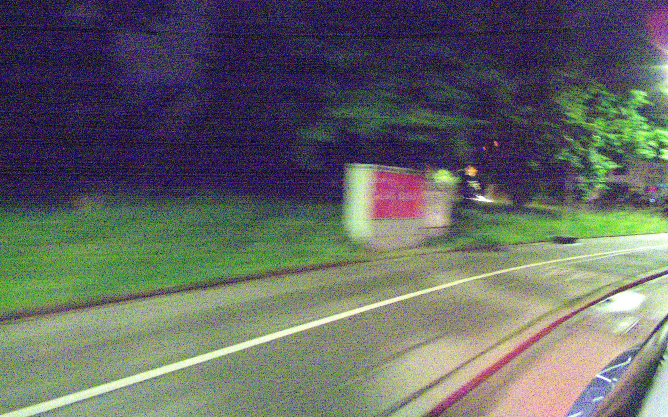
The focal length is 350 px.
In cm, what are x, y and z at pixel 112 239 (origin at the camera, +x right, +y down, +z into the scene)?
(-323, 51, 513)

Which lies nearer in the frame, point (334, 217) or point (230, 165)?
point (334, 217)

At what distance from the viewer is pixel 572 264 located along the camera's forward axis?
761cm

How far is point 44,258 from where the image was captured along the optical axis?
14.3ft

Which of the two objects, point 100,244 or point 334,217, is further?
point 334,217

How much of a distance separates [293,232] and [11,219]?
4.45 meters

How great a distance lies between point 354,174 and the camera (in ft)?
26.1

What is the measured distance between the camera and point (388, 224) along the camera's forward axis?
26.7 feet

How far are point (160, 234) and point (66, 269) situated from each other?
1532 mm

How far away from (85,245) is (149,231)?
962mm

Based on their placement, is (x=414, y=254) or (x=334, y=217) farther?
(x=334, y=217)

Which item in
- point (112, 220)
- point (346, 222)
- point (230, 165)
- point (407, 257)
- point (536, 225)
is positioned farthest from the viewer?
point (230, 165)

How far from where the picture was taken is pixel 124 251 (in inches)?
192

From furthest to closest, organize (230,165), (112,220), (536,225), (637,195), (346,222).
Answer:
(637,195) > (230,165) > (536,225) > (346,222) > (112,220)

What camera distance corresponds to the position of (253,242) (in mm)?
6480

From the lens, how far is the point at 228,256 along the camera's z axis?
5.63 metres

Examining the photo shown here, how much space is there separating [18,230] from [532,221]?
584 inches

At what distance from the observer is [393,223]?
822 centimetres

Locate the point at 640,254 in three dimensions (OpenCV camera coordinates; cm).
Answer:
(839, 130, 932)

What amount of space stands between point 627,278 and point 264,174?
17.9m

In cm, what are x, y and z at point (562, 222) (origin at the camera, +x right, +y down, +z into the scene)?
(905, 68, 1340)

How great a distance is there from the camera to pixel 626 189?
106ft

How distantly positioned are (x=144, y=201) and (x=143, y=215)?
112cm
